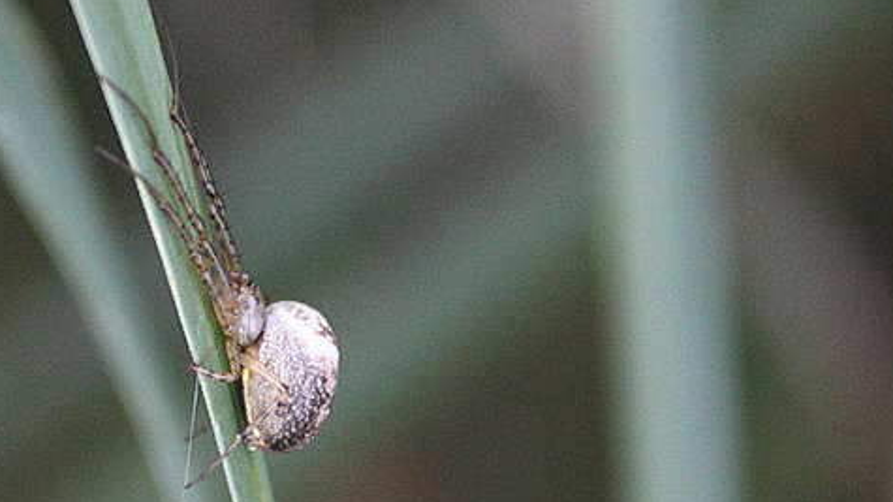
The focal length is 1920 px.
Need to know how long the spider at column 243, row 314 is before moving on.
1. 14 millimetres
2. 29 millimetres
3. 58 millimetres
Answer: 1.
